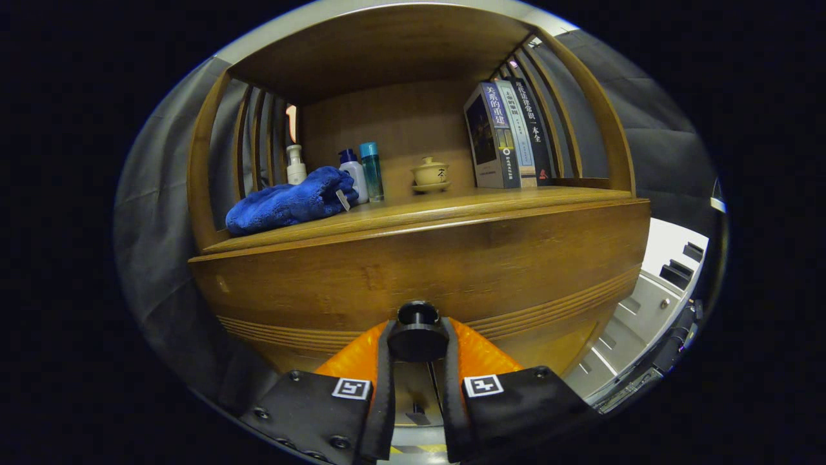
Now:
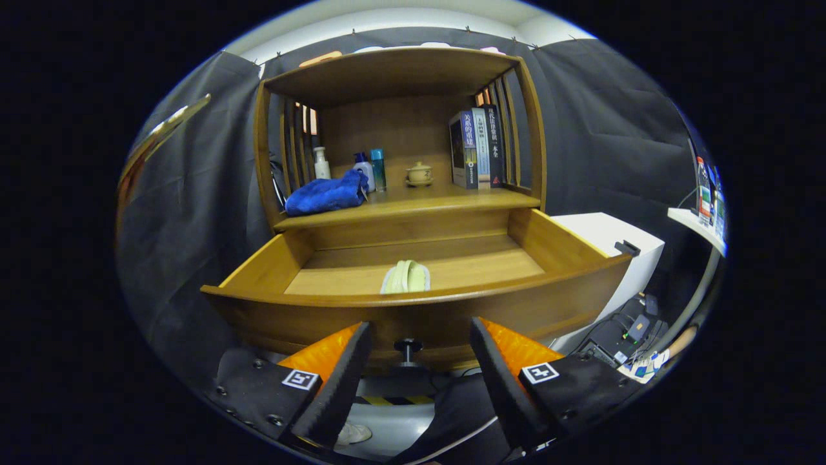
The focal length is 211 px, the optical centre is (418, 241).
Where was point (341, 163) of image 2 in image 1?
[322, 165]
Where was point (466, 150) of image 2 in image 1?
[497, 131]
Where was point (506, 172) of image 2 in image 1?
[557, 163]
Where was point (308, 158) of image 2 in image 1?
[280, 161]
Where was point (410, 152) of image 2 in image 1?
[416, 149]
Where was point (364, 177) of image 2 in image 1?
[347, 178]
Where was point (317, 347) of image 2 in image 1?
on the gripper
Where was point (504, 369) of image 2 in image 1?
on the gripper
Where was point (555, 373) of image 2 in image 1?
on the gripper
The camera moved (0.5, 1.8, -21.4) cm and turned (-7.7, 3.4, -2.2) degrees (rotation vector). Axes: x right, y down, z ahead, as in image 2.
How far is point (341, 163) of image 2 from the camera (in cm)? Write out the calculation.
In image 1: (322, 165)
Lens distortion: too large to triangulate
Depth by eye ≈ 66.2 cm
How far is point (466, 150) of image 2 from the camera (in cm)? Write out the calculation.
In image 1: (497, 131)
Lens distortion: too large to triangulate
Depth by eye ≈ 49.3 cm
